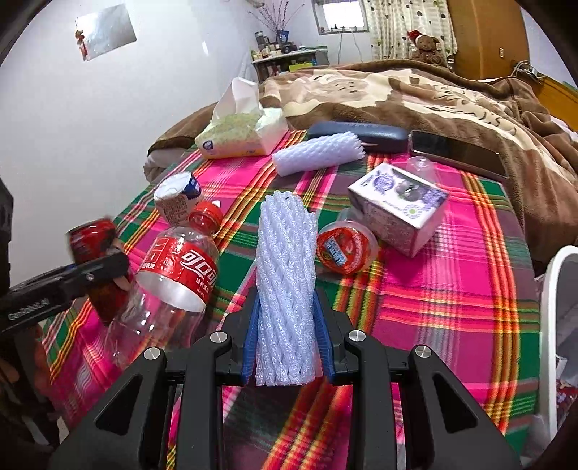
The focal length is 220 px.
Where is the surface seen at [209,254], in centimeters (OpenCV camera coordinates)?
(-5.3, 1.0, 15.3)

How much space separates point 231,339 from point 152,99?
1.58 metres

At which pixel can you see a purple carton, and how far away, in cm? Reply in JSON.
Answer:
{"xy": [397, 205], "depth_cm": 14.3}

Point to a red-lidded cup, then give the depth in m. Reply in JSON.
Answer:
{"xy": [347, 247], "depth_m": 0.147}

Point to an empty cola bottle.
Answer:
[169,285]

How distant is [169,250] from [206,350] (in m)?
0.09

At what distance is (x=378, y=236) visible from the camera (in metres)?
0.17

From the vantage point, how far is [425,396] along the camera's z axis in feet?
0.14

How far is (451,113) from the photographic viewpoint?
409 mm

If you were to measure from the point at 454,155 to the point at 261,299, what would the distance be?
0.982 feet

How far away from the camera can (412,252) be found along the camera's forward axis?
0.14m

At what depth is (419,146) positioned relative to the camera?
0.794 feet

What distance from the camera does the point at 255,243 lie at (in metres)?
0.20

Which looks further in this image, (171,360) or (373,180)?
(373,180)

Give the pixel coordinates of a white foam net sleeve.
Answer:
(285,282)

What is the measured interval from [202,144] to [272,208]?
27.9 cm

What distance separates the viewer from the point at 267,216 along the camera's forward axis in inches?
5.21

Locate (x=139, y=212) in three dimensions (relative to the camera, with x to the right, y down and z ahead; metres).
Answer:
(-0.235, -0.045, 0.308)

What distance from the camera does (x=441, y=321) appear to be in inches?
4.49

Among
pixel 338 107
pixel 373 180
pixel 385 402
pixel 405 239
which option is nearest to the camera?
pixel 385 402

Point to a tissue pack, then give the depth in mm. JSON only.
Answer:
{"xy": [241, 133], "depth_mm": 304}

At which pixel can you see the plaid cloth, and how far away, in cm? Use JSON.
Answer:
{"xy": [452, 289], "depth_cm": 12.5}

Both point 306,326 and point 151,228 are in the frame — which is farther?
point 151,228
